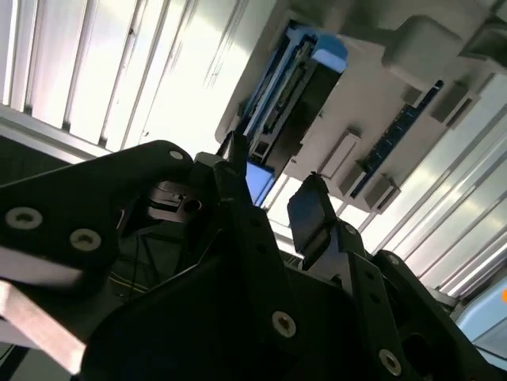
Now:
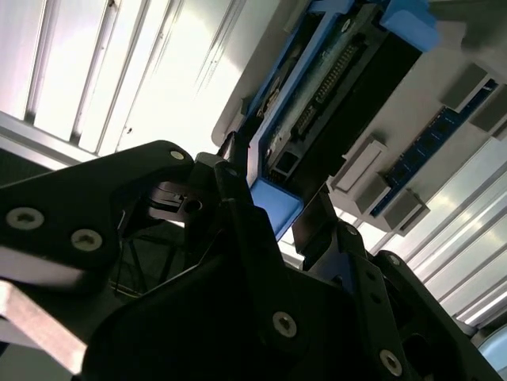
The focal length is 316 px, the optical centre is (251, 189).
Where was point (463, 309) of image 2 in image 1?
[445, 281]
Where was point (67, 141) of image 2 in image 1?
[96, 144]
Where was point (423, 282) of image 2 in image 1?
[406, 257]
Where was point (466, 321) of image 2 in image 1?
[448, 292]
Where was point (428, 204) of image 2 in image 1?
[402, 186]
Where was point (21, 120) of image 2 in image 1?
[59, 128]
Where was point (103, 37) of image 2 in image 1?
[124, 58]
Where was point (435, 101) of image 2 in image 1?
[399, 99]
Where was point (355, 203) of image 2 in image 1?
[338, 188]
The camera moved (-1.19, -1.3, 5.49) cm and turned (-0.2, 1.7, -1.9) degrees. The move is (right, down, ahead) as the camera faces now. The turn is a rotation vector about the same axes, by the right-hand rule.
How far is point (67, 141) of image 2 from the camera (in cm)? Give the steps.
Match in image 1: (96, 144)
Lens distortion: small
With the camera's turn undone = (96, 144) rotated by (0.2, -1.7, 1.9) degrees = (86, 137)
Shift in x = 86 - 67 = 19 px
Pixels from centre = 86 - 251 = -165 px
Depth = (focal length * move right - pixels from centre * move ahead) / shift = (316 * (-1.19) - (-165) * 5.49) / 19 = (-376.04 - (-905.85)) / 19 = 529.81 / 19 = 27.9 cm
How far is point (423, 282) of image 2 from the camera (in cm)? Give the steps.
Match in image 1: (406, 257)
Lens distortion: small
With the camera's turn undone = (406, 257) rotated by (0.2, -1.7, 1.9) degrees = (392, 260)
Shift in x = 392 - 423 = -31 px
Pixels from centre = 392 - 251 = 141 px
Depth = (focal length * move right - pixels from centre * move ahead) / shift = (316 * (-1.19) - 141 * 5.49) / (-31) = (-376.04 - 774.09) / (-31) = -1150.13 / (-31) = 37.1 cm
